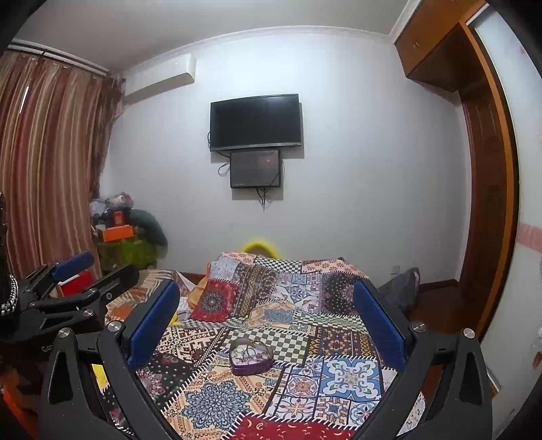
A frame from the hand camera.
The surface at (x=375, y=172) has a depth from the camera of 1.48 m.
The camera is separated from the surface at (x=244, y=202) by 1.70 m.
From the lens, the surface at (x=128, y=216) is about 1.54 m away.
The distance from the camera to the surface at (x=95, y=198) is 1.73 m.
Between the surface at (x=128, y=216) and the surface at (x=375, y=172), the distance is 2.10 m.
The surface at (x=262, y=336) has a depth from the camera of 0.48 m.
